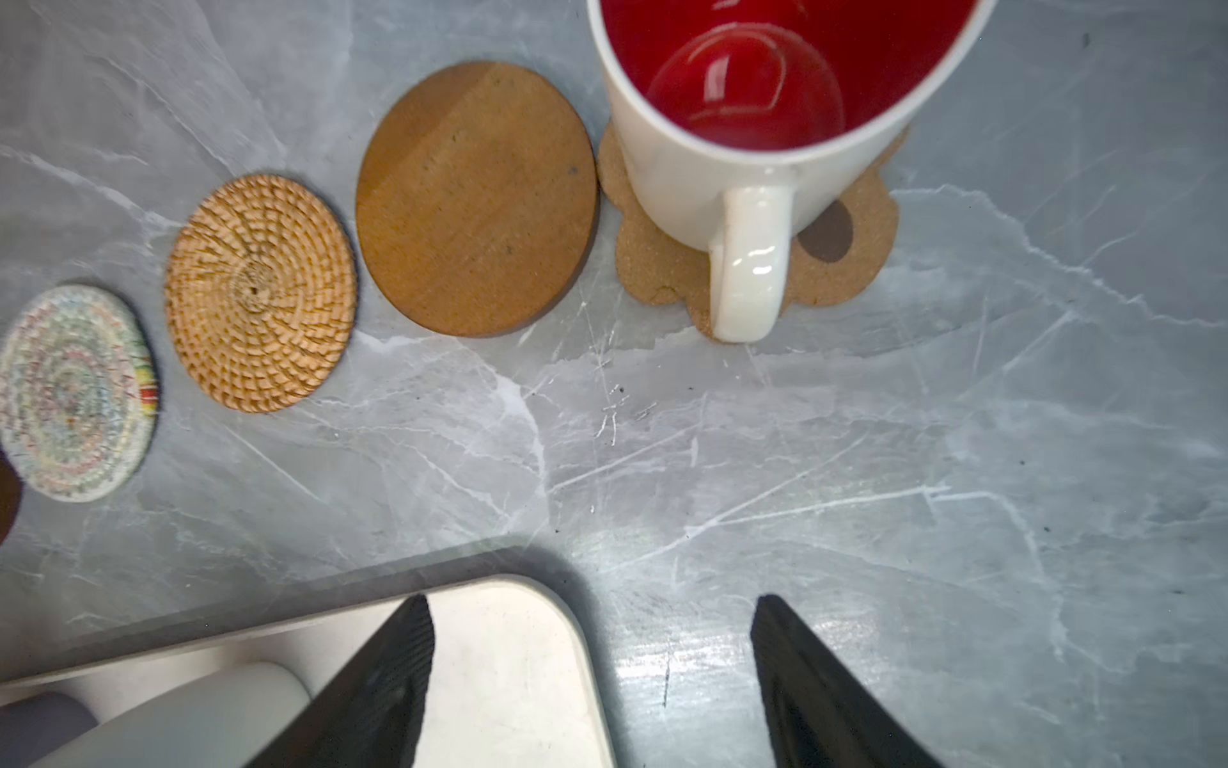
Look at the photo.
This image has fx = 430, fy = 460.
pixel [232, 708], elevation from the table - 1.3 inches
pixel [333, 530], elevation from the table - 0.0 inches
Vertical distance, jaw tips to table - 3.5 inches
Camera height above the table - 7.2 inches
